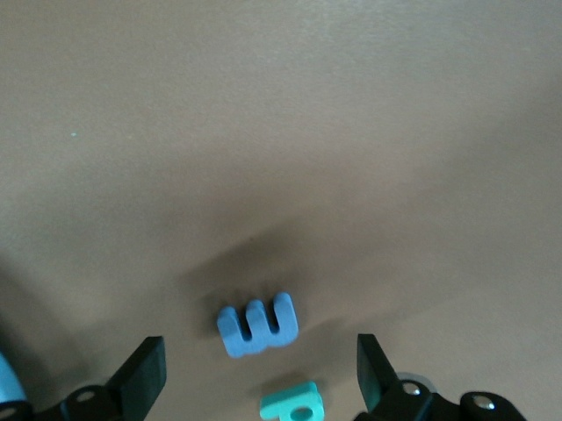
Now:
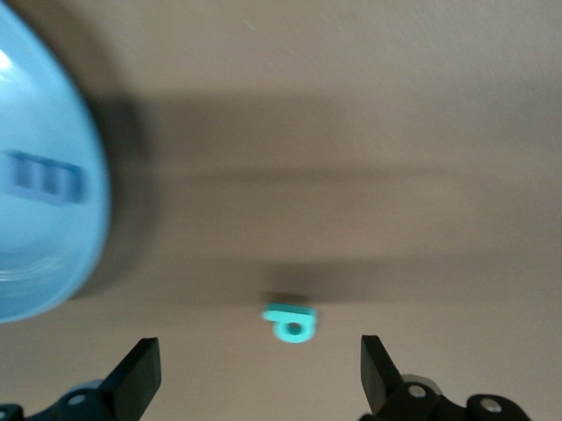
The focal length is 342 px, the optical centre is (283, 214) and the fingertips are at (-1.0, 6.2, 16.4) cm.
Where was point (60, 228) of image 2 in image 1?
out of view
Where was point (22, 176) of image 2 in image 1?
out of view
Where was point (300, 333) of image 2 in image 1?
[310, 416]
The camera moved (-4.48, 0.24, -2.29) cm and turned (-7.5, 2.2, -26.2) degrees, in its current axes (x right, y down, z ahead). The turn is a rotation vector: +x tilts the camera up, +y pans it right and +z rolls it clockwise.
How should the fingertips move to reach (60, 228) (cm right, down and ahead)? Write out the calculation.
Match in image 1: out of view, so can't triangulate
Estimated depth ~ 19.2 cm
Right of the camera ~ -12.7 cm
Down from the camera ~ 0.8 cm
From the fingertips = (right, down, depth) - fingertips = (-12.7, 0.8, 19.2) - (-1.0, 6.2, 16.4) = (-11.7, -5.4, 2.8) cm
Would closing now pinch that exact spot? no
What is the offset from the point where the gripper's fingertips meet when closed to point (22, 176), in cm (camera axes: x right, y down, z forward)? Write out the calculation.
Match in image 1: out of view, so can't triangulate
Estimated depth ~ 18.1 cm
Right of the camera ~ -14.0 cm
Down from the camera ~ -2.0 cm
From the fingertips = (right, down, depth) - fingertips = (-14.0, -2.0, 18.1) - (-1.0, 6.2, 16.4) = (-13.0, -8.2, 1.7) cm
Would closing now pinch that exact spot? no
